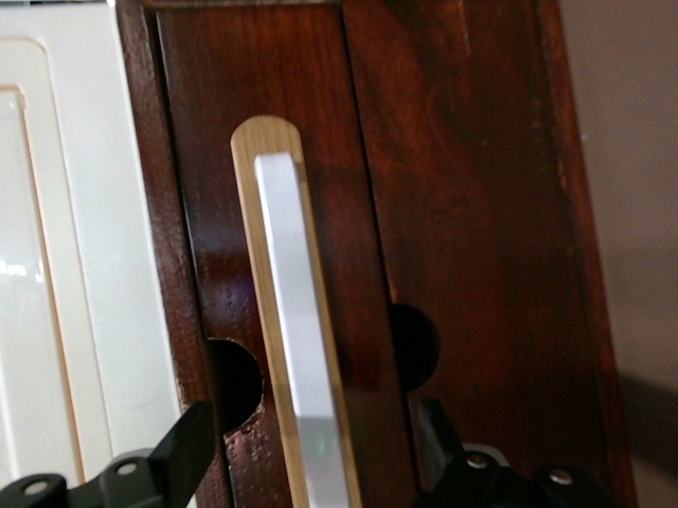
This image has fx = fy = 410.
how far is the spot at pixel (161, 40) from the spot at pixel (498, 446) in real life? 22.8 centimeters.
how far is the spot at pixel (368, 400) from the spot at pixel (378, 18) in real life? 16.6 centimeters.
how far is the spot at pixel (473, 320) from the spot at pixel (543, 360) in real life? 4.2 centimeters.
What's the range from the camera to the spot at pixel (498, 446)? 18.9 centimeters.
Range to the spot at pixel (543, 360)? 19.3 centimeters.
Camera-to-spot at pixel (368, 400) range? 17.8 centimeters.
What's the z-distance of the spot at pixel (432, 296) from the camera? 18.3 centimeters.
